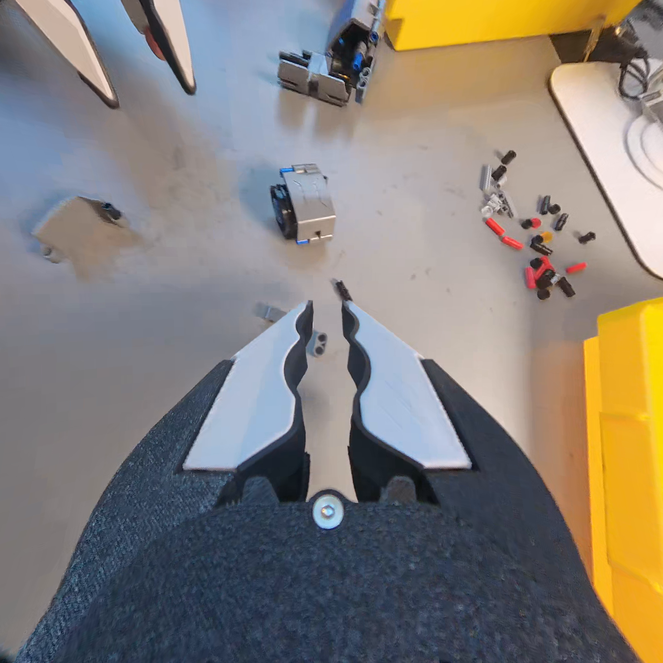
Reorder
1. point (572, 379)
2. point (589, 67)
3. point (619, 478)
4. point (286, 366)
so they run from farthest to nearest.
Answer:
point (589, 67), point (572, 379), point (619, 478), point (286, 366)

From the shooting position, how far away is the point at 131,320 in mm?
167

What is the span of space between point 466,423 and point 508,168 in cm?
25.6

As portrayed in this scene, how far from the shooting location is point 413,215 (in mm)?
212

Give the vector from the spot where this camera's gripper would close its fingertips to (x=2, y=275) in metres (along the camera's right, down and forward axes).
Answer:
(-0.191, -0.018, 0.009)

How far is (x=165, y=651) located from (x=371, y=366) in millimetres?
72

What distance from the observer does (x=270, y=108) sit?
0.215m

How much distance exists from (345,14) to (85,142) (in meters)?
0.198

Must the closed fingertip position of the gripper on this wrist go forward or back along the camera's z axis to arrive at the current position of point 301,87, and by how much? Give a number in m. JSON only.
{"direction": "forward", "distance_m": 0.058}

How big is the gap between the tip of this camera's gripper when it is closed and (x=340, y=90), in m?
0.169

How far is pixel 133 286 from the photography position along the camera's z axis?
0.171 meters

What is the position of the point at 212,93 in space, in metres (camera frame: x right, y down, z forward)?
(-0.090, -0.180, 0.210)

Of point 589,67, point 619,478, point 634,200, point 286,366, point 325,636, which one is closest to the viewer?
point 325,636

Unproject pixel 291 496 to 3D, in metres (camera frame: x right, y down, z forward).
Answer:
(-0.023, 0.093, 0.157)

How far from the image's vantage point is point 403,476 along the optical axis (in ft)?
0.199

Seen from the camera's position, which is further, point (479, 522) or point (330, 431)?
point (330, 431)

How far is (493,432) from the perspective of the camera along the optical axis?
0.232ft

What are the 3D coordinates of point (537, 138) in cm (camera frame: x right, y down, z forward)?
(18.3, -17.2, 24.7)

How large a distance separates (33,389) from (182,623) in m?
0.180

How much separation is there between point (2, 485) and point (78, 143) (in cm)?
20.8

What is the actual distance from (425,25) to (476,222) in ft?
0.565

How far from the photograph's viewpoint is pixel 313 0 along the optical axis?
0.246 meters

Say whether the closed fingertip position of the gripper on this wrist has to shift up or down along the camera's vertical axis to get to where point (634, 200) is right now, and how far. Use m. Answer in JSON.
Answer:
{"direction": "up", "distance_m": 0.099}

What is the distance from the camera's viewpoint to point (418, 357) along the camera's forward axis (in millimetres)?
97

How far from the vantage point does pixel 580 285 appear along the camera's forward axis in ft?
0.717

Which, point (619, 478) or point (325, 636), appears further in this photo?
point (619, 478)

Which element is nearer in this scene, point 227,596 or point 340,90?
point 227,596
